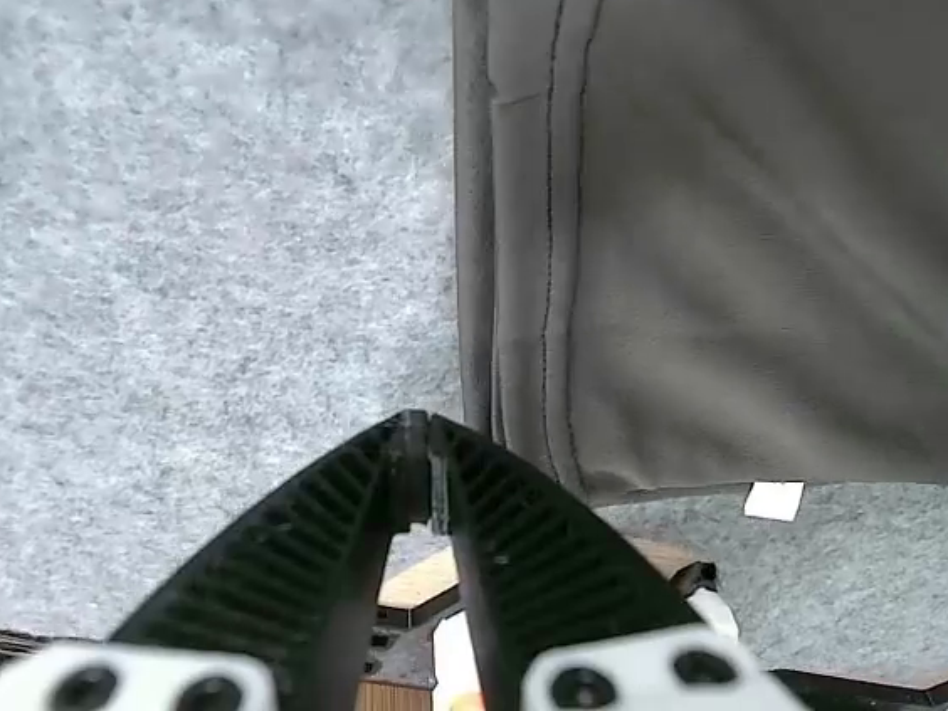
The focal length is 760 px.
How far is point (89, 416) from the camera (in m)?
0.195
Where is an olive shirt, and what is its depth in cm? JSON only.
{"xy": [742, 207], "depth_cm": 17.1}
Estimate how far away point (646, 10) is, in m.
0.144
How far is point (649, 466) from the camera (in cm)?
21.0
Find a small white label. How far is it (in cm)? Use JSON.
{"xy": [774, 500], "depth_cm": 23.3}
